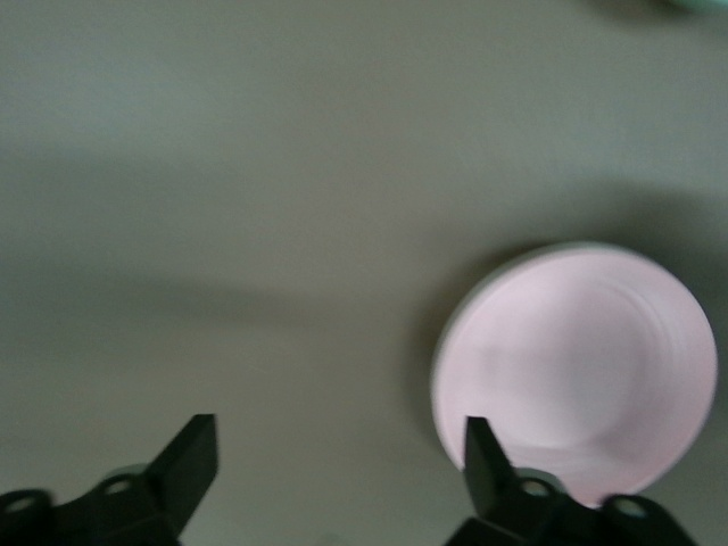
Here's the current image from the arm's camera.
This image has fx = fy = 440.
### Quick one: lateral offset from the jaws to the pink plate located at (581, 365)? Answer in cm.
right by 17.1

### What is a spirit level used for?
It is used to check whether a surface is perfectly horizontal or vertical.

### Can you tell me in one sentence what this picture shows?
It shows a round, pale pink dish on a plain greyish surface, with my two black gripper jaws at the bottom.

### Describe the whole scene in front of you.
I see a plain greyish surface with soft shadows and a pale pink round dish on the right. My two dark jaws reach in from the bottom edge, and the right one overlaps the dish. A bit of something greenish shows in the top right corner, and the image is rather blurry.

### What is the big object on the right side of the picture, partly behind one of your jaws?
It is a round, shallow, pale pink dish, like a plate or bowl.

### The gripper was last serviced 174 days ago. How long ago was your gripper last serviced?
174 days ago.

